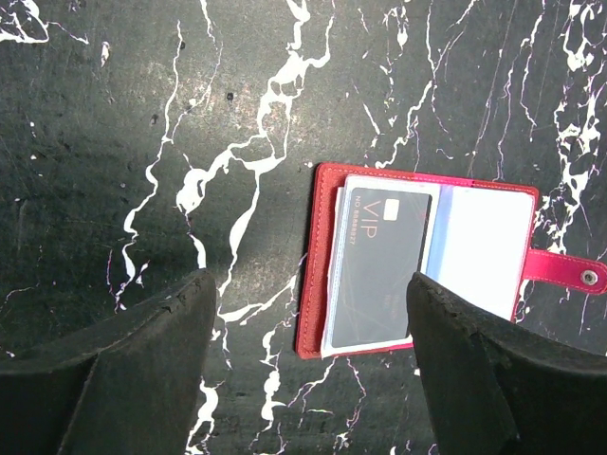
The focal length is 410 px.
Q: The surface at (289, 43): more than 40 cm from the lens or not?
A: nope
Q: What's the z-distance of the card holder at (481, 242) from the camera in cm?
A: 24.4 cm
Q: Can you tell how far the VIP card at (381, 265) is from the camera in cm?
A: 21.8 cm
Q: i need the depth for the surface at (522, 135)
(Unit: cm)
A: 25.2 cm
Q: Estimate the distance that separates the counter at (64, 142) and the card holder at (481, 242). (Unit: cm)
A: 22.1 cm
Q: How far does the surface at (336, 279) lie from the point of view of this shot in cm?
A: 20.8 cm
Q: Distance from camera to the surface at (375, 202) minus distance to the surface at (7, 182): what is it in cm?
A: 5.0 cm
